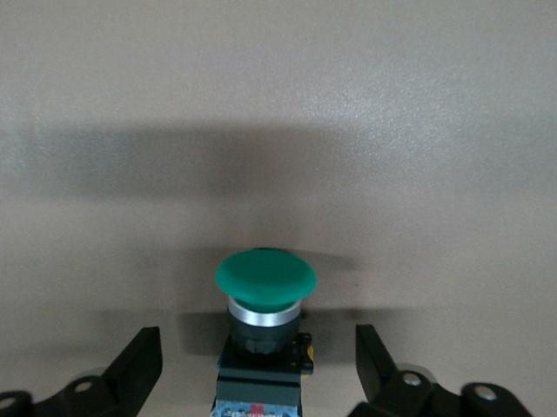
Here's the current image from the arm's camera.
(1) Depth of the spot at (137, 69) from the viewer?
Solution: 5.2 inches
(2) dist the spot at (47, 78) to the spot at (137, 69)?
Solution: 1.5 inches
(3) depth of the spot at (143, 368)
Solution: 5.1 inches
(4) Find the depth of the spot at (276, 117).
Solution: 5.3 inches
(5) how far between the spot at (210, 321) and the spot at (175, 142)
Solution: 3.2 inches
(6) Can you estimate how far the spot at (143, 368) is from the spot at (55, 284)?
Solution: 2.4 inches
